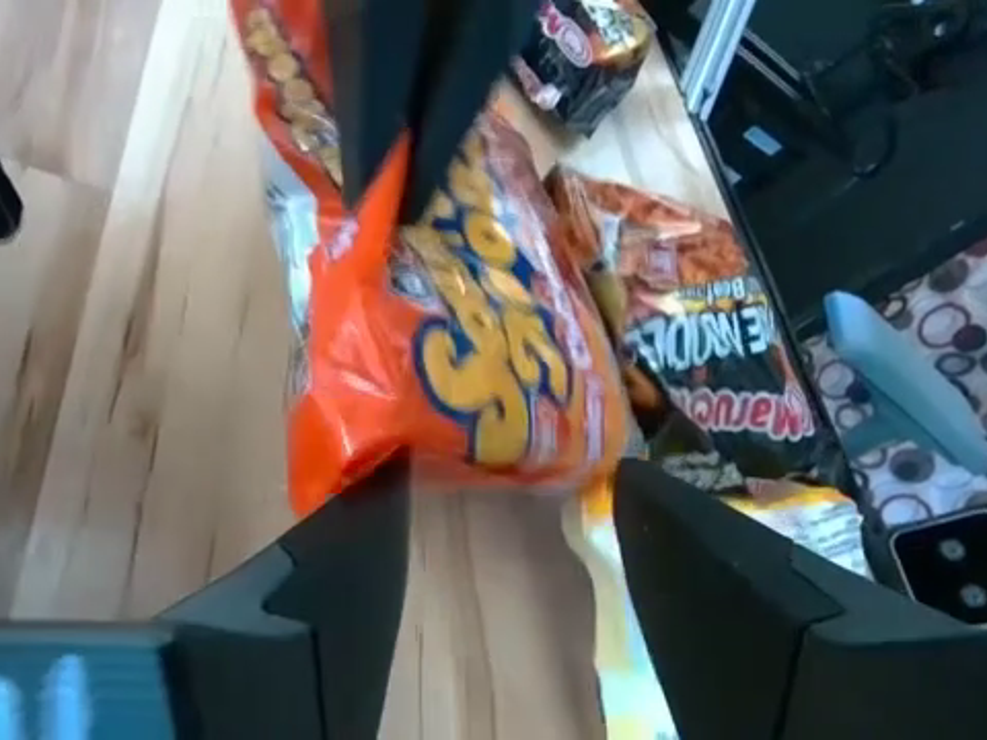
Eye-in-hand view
What movement along the gripper's own three axes takes its tips to the orange packet @ <467, 327>? Use centimeters. Leave out the unit. Use signs: + is left and down and forward. [0.9, -2.2, 2.1]
